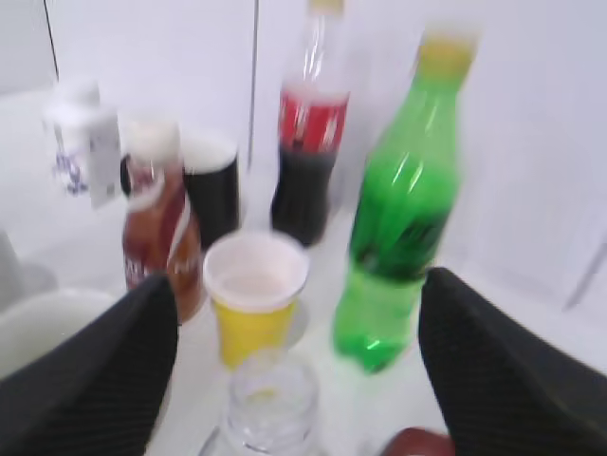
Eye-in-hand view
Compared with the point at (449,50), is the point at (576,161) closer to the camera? Nope.
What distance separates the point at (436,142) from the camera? 268 mm.
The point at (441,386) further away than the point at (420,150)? Nope.
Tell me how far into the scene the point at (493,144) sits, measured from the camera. 463 mm.
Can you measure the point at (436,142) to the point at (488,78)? 217 mm.
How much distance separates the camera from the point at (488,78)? 442 mm.
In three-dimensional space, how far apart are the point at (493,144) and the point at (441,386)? 401 mm.
